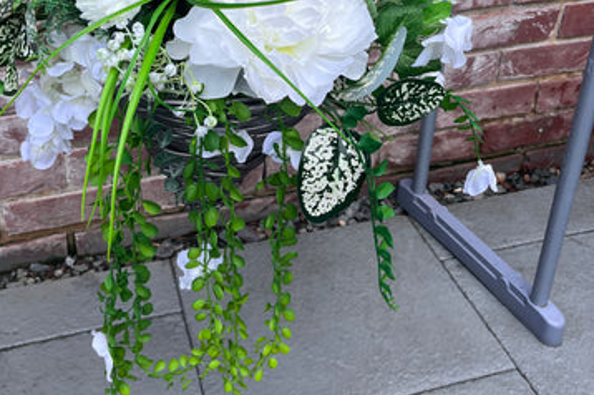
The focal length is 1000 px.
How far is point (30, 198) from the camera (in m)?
1.438
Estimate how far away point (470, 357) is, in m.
1.320
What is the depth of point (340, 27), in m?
0.899
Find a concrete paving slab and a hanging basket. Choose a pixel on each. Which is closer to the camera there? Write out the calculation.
Concrete paving slab: pixel (355, 332), depth ≈ 135.8 cm
Hanging basket: pixel (185, 133), depth ≈ 96.9 cm
Comparison: 96.9 < 135.8
Answer: hanging basket
